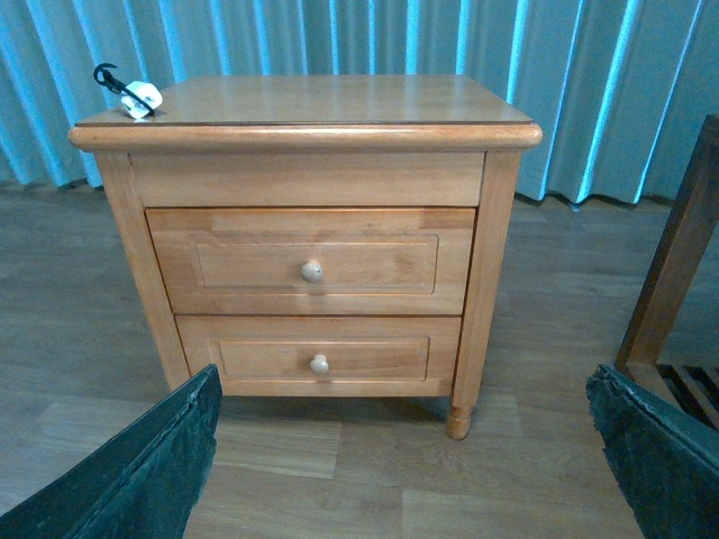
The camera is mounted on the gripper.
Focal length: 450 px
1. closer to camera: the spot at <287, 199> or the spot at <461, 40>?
the spot at <287, 199>
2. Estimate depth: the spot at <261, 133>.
~443 mm
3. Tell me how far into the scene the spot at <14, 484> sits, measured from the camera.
~649 mm
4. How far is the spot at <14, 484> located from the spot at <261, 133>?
~640 mm
